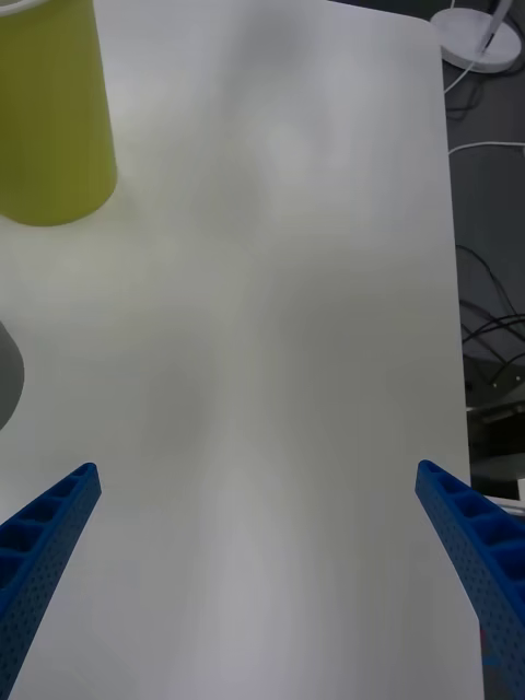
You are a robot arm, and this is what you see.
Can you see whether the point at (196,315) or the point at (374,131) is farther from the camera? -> the point at (374,131)
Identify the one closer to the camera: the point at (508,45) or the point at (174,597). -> the point at (174,597)
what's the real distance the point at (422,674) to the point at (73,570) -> ~29.7 centimeters
